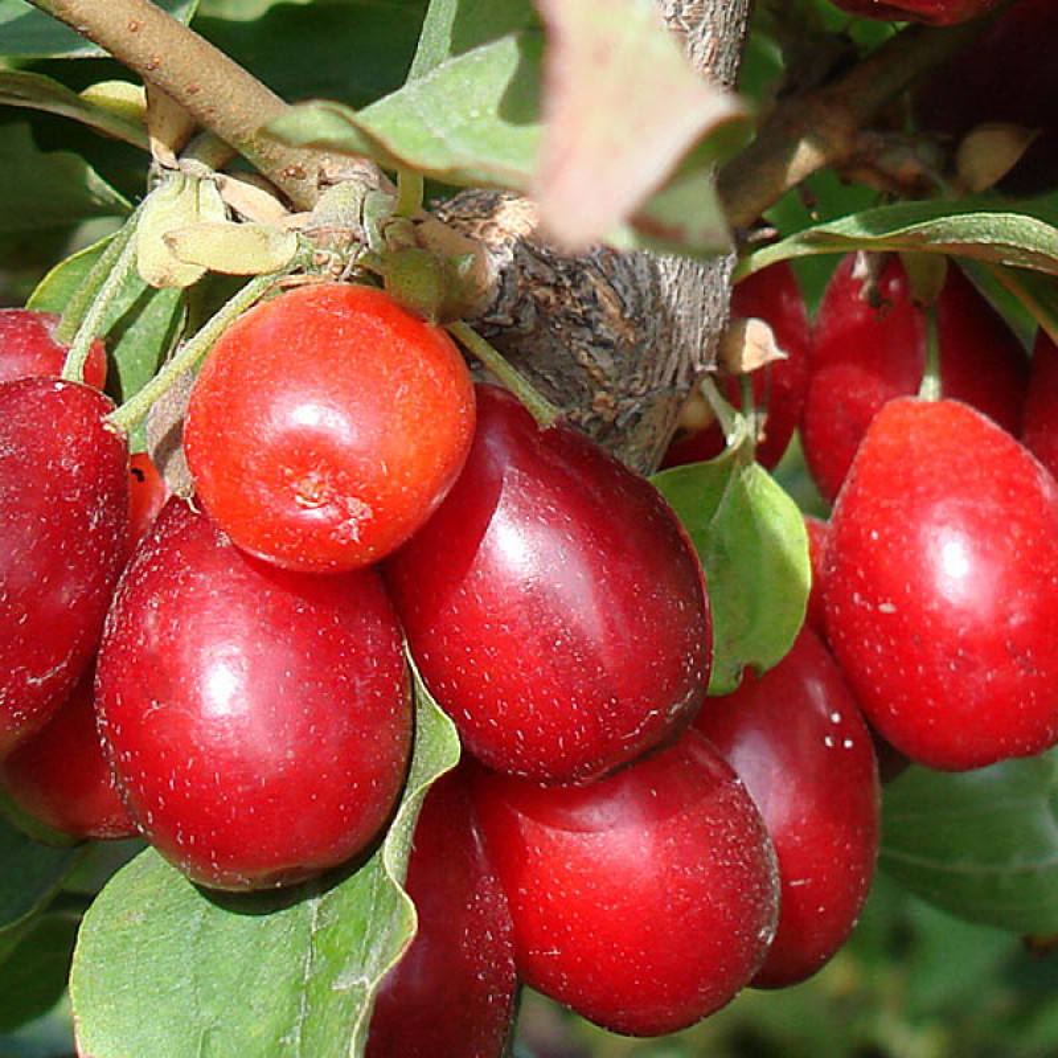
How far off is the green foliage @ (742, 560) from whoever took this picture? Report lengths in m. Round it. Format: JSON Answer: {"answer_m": 0.16}
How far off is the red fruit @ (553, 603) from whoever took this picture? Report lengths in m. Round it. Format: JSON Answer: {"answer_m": 0.13}
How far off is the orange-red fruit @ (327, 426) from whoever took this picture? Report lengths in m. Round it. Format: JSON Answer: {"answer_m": 0.12}
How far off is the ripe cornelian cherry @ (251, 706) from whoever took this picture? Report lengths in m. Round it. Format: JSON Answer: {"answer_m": 0.12}
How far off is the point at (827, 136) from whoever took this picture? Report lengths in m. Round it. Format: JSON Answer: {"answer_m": 0.17}
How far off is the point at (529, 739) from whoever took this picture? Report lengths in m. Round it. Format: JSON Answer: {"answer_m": 0.13}
